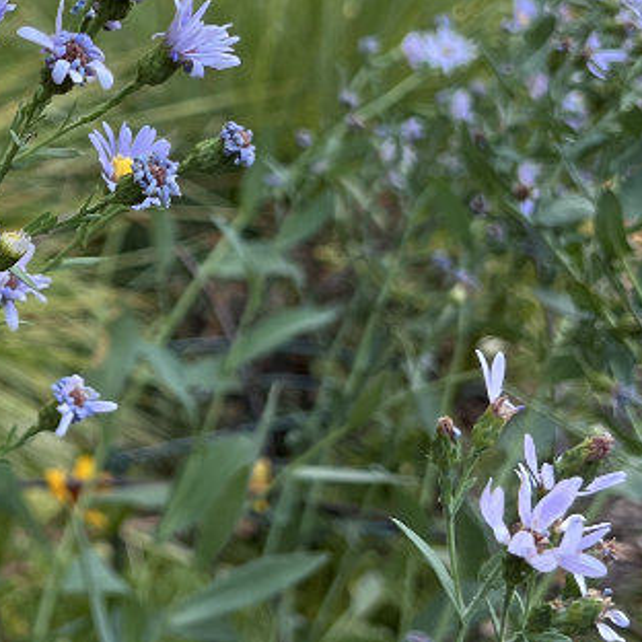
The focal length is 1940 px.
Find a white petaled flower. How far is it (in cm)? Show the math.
Position in the image: (546, 525)
Edges: (480, 492), (601, 562)
Span in pixels = sqrt((601 - 480)^2 + (562 - 492)^2) = 140 px
Physical span: about 3.6 cm
Distance = focal length * physical span / span in pixels = 1940 * 3.6 / 140 = 49.9 cm
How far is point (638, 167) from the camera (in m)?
0.776
